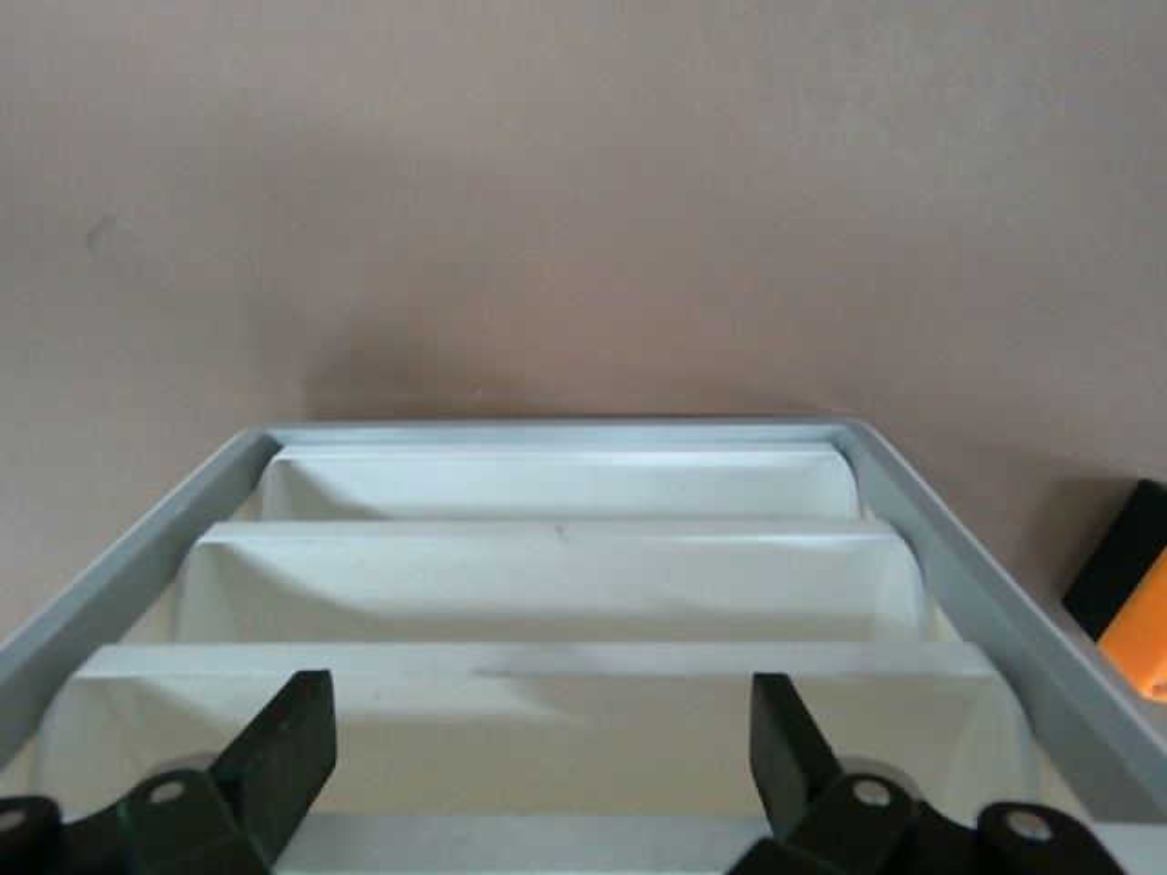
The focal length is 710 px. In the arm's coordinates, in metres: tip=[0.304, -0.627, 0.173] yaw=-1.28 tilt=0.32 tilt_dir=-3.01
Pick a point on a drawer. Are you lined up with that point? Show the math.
Drawer: pixel (546, 720)
Where the gripper would land: (545, 712)
Gap right in the image ≈ -0.002 m
Gap up in the image ≈ -0.022 m
Image right, in the arm's axes = (cos(yaw), sin(yaw)) = (cos(-1.28), sin(-1.28)) = (0.287, -0.958)
Image up, in the arm's axes = (-sin(yaw), cos(yaw)) = (0.958, 0.287)
Move = gap right × image right + gap up × image up = -0.002 × (0.287, -0.958) + (-0.022) × (0.958, 0.287) = (-0.022, -0.004) m
Goal = tip + move = (0.304, -0.627) + (-0.022, -0.004) = (0.282, -0.631) m
Length of the move = √((-0.022)² + (-0.004)²) = 0.022 m
Lined up (within 0.02 m)? 0.022 ≥ 0.02, so no
